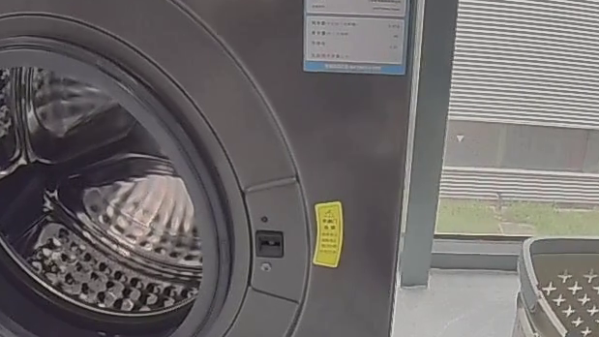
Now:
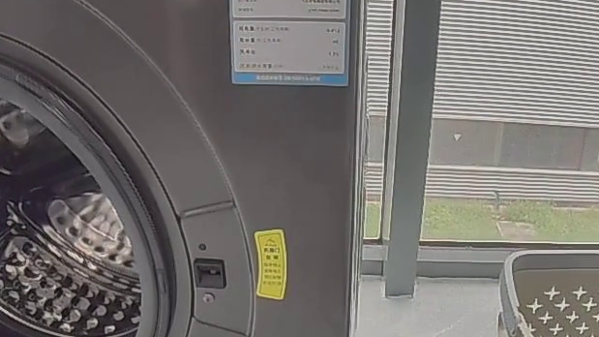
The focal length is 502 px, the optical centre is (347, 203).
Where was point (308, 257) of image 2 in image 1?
[362, 227]
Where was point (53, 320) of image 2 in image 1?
[92, 300]
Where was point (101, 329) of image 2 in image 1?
[138, 309]
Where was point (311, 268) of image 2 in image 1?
[365, 238]
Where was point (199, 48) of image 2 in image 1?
[274, 39]
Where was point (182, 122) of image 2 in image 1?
[254, 105]
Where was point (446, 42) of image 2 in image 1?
[458, 43]
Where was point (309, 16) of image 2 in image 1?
[373, 14]
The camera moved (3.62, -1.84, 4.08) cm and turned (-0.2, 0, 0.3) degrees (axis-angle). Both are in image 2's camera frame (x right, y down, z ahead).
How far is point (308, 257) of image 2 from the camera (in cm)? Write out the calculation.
Same point in image 1: (362, 227)
Lens distortion: small
With the camera's turn undone = (362, 227) rotated by (0.2, 0, -0.3) degrees = (362, 225)
Disparity in x = 362 - 308 = 54 px
Pixels from centre = 362 - 347 = 15 px
Depth = (focal length × move right - pixels from centre × move ahead) / disparity = (502 × 3.62 - 15 × 4.08) / 54 = (1817.24 - 61.2) / 54 = 1756.04 / 54 = 32.5 cm
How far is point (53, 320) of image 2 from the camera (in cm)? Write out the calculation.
Same point in image 1: (92, 300)
Lens distortion: too large to triangulate
Depth by eye ≈ 49.7 cm
